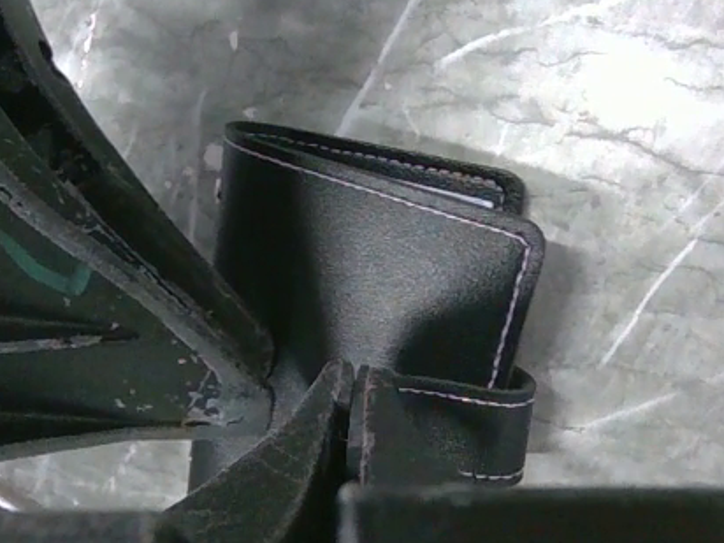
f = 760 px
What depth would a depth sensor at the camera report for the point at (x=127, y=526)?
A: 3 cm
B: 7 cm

A

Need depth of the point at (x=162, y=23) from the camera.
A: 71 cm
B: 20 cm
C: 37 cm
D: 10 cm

B

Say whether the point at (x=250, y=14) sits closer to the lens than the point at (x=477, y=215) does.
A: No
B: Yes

A

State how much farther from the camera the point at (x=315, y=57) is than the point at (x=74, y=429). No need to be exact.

3 cm

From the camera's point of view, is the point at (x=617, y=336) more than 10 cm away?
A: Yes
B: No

A

